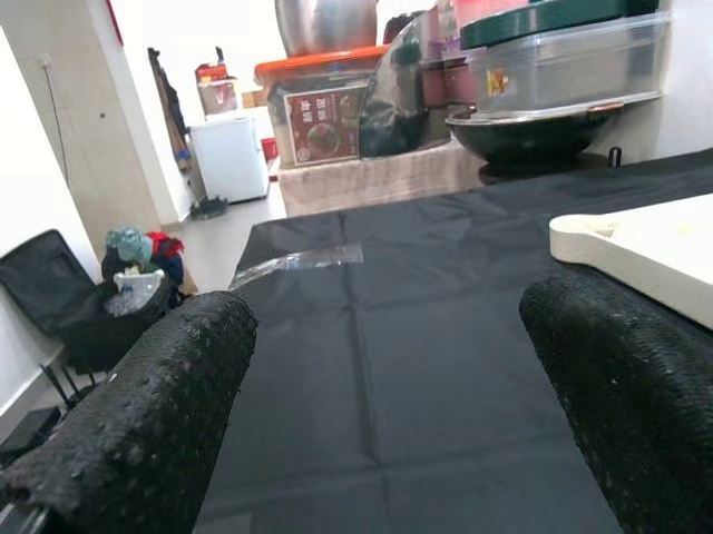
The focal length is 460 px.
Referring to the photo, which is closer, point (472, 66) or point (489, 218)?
point (489, 218)

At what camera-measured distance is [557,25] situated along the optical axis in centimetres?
81.6

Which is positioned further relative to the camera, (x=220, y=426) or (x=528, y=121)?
(x=528, y=121)

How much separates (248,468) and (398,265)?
28.8cm

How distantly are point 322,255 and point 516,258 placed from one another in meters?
0.237

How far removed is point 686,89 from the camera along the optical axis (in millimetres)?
828

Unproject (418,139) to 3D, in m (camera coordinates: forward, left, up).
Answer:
(1.257, -0.162, 0.351)

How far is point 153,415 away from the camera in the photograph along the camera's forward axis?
6.1 centimetres

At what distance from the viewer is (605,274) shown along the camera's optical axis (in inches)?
17.18

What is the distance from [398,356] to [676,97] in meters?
0.846

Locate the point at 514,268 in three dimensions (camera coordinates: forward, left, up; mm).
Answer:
(464, -158, -3)

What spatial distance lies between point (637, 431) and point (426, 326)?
1.073 feet

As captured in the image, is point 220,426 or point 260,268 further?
point 260,268

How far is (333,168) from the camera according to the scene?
119.7 cm

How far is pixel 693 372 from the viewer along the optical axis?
0.202ft

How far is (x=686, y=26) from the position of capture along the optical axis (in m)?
0.804

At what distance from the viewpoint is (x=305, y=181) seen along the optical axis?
1199 mm

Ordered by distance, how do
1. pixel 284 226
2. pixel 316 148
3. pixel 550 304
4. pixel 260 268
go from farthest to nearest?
1. pixel 316 148
2. pixel 284 226
3. pixel 260 268
4. pixel 550 304

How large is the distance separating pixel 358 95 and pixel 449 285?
85.9 centimetres

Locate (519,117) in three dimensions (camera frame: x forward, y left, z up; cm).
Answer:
(88.4, -31.2, 29.1)

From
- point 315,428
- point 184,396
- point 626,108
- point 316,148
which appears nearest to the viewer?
point 184,396

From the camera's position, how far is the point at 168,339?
0.242ft

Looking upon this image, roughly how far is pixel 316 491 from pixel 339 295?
0.229 metres
